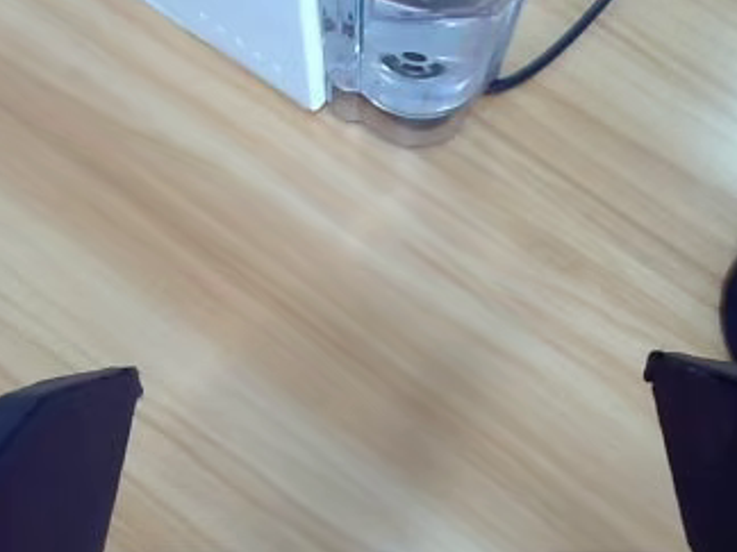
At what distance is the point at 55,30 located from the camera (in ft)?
1.32

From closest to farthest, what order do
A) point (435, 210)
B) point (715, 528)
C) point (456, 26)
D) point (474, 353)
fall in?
1. point (715, 528)
2. point (456, 26)
3. point (474, 353)
4. point (435, 210)

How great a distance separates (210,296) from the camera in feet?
1.14

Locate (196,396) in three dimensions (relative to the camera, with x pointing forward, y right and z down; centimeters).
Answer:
(32.7, -8.3, 5.8)

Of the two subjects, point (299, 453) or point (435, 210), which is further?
point (435, 210)

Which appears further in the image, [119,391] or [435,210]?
[435,210]

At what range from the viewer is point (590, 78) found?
1.298 feet

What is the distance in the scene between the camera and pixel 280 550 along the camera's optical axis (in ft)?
0.98

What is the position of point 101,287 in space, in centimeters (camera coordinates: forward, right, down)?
(34.7, -13.3, 0.6)

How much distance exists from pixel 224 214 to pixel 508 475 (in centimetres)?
19.6

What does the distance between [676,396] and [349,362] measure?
235 millimetres

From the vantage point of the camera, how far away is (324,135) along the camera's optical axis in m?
0.38

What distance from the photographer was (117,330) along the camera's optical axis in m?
0.34

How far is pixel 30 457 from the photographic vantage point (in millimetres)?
85

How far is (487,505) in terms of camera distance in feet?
1.01

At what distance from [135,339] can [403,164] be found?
165mm

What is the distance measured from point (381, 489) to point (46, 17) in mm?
312

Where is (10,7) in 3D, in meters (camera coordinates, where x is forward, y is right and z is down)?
(0.407, -0.193, -0.142)

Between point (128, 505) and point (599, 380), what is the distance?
0.24m

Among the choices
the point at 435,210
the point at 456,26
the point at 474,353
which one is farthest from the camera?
the point at 435,210

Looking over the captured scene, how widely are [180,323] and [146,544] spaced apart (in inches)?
4.23

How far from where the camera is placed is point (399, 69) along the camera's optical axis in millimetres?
328
